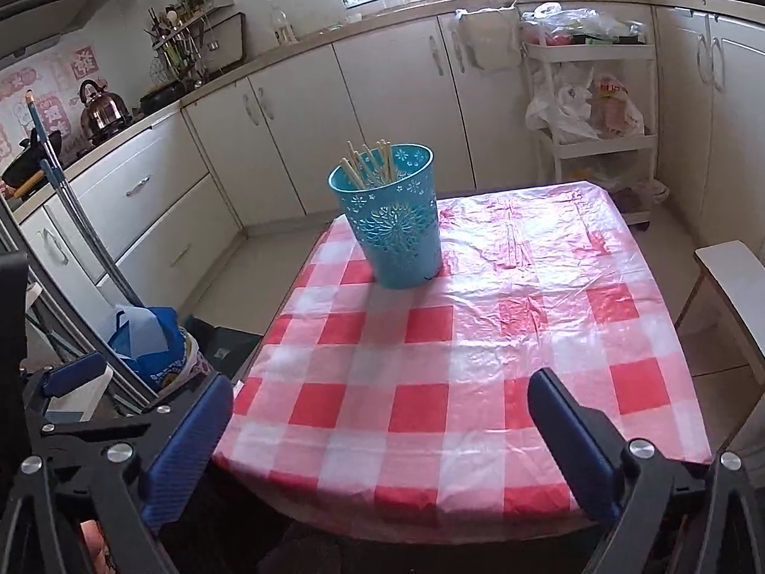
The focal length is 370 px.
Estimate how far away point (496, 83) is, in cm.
104.0
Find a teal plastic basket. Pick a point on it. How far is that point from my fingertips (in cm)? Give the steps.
Where the fingertips would meet: pixel (384, 375), depth ≈ 12.9 cm
Teal plastic basket: pixel (393, 221), depth ≈ 41.6 cm
Forward = object depth − fingertip depth = 41.6 − 12.9 = 28.7 cm
Right of the fingertips ≈ 1.3 cm
Down from the fingertips ≈ -9.7 cm
Distance = √(forward² + right² + down²) = √(28.7² + 1.3² + (-9.7)²) = 30.3 cm
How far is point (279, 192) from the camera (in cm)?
154.2
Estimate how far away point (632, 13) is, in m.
0.730
